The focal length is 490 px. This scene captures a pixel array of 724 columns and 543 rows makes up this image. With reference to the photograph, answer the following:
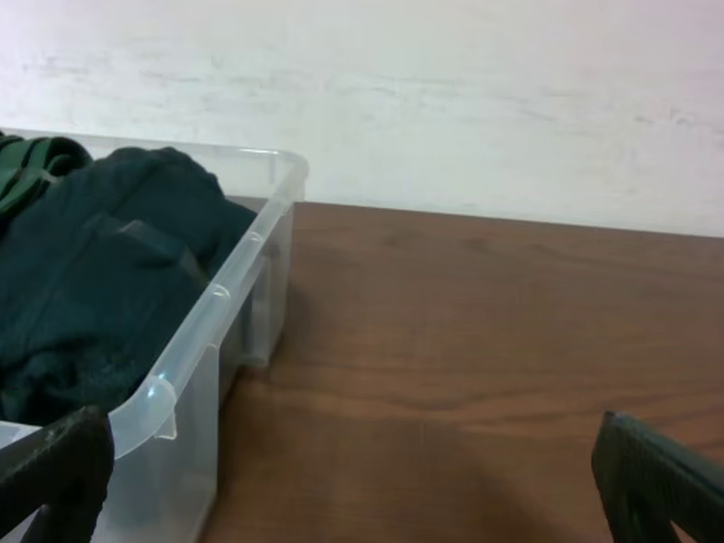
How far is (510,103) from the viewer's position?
1.807 feet

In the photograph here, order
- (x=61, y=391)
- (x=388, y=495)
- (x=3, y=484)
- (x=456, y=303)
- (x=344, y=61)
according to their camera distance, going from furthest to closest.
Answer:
(x=344, y=61) > (x=456, y=303) > (x=388, y=495) > (x=61, y=391) > (x=3, y=484)

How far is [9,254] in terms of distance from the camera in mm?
235

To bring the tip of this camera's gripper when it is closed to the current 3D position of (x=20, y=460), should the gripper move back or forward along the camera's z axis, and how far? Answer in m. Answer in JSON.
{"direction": "back", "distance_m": 0.025}

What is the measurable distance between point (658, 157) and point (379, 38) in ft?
1.142

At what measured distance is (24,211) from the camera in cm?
26.7

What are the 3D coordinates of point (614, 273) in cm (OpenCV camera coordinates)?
(25.9, 0.2, 50.5)

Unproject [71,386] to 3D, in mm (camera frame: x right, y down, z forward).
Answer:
(-115, 46, 190)

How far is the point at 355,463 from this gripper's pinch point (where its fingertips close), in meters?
0.211

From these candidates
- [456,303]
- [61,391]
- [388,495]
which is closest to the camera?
[61,391]

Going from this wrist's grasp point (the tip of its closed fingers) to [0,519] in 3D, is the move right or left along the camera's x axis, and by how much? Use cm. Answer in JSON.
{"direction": "left", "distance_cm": 4.8}

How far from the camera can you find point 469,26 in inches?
20.35

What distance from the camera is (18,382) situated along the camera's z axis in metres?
0.183

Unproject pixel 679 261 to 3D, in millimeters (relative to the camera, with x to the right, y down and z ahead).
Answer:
(346, -11, 537)

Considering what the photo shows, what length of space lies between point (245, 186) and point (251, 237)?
13.0 centimetres

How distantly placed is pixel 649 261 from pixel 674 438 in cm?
26.5

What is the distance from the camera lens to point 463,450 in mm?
304

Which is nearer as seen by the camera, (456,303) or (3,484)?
(3,484)

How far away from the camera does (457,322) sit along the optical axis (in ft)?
1.377

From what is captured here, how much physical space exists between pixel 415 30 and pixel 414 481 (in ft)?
1.473

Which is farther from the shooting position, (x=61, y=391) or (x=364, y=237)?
(x=364, y=237)

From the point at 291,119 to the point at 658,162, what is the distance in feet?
1.412

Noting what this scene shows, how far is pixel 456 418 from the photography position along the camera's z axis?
0.325m

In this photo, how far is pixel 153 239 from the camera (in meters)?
0.247

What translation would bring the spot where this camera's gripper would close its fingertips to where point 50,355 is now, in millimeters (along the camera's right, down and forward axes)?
(-120, -2, 94)

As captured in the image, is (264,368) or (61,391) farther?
(264,368)

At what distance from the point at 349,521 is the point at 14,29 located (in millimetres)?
637
